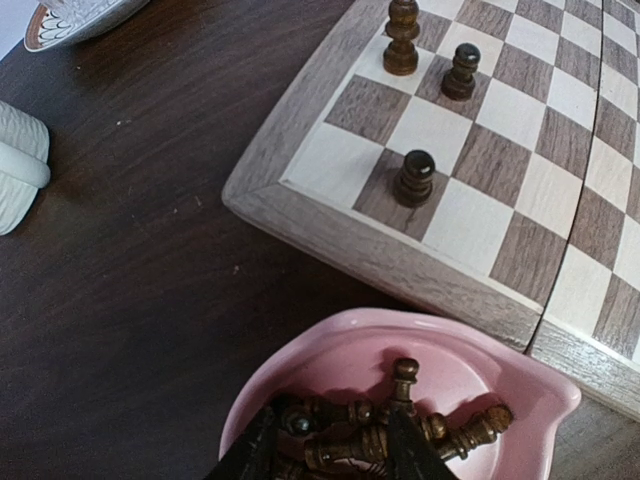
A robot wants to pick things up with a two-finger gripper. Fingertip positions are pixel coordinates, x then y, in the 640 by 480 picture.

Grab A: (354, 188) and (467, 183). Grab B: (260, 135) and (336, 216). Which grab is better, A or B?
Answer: A

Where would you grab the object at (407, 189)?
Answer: [[366, 172], [456, 201]]

